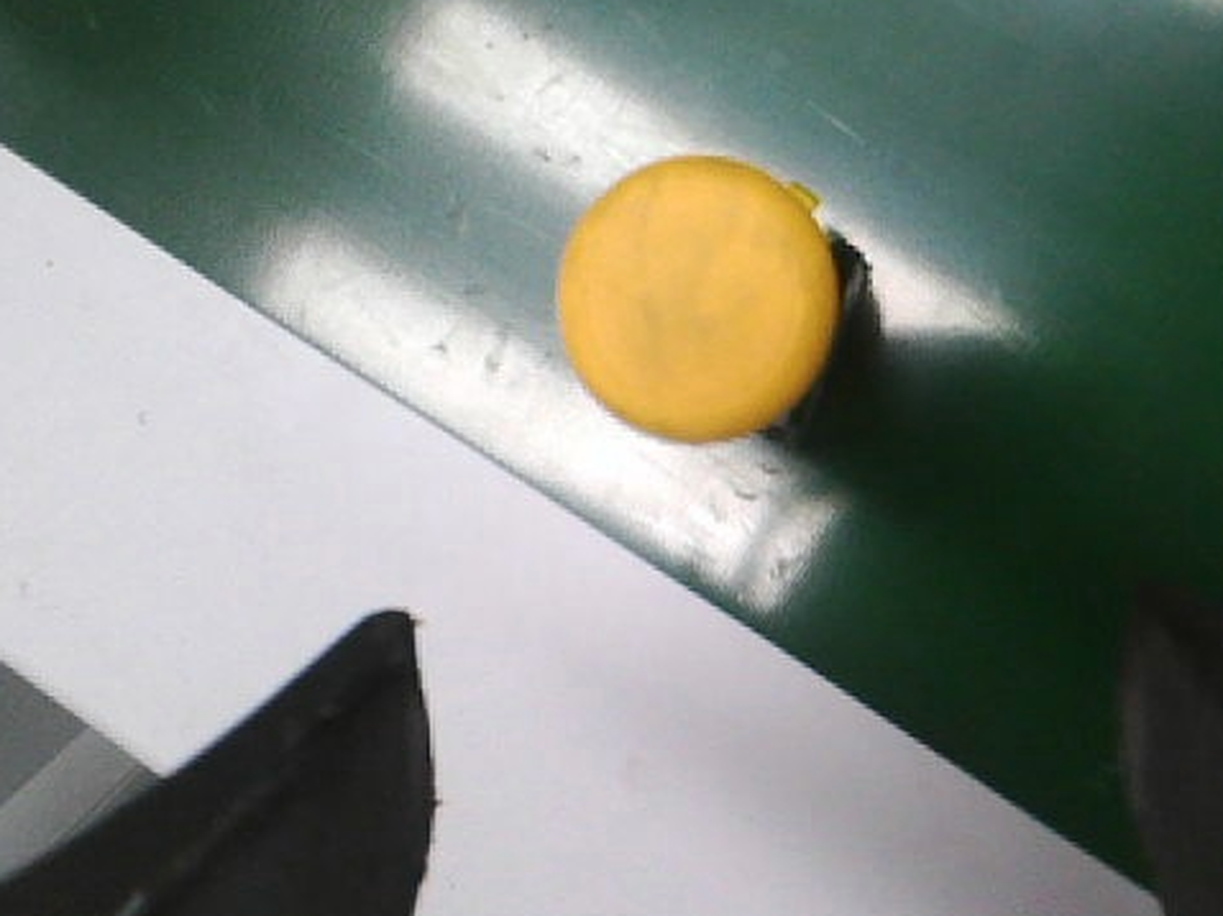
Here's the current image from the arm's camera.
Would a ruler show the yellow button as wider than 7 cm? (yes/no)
No.
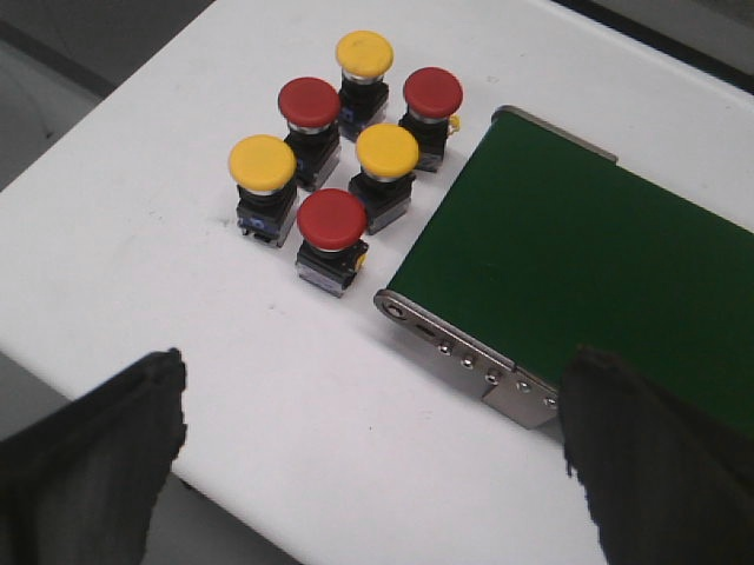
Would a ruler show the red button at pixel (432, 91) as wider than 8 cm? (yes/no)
No.
